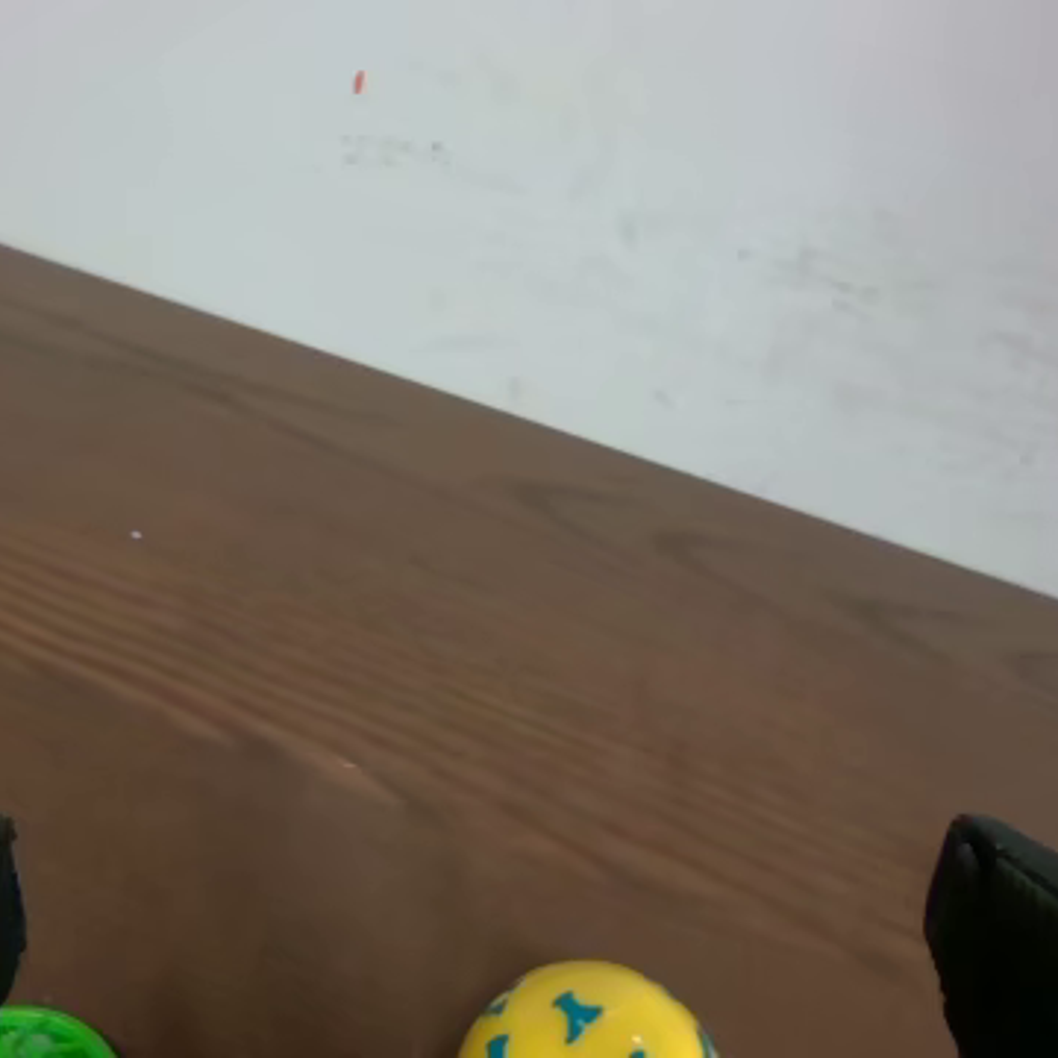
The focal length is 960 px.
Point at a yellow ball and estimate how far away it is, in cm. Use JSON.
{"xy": [583, 1012], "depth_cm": 20.4}
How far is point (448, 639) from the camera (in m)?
0.41
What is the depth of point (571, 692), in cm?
39.8
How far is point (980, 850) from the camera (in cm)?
9.0
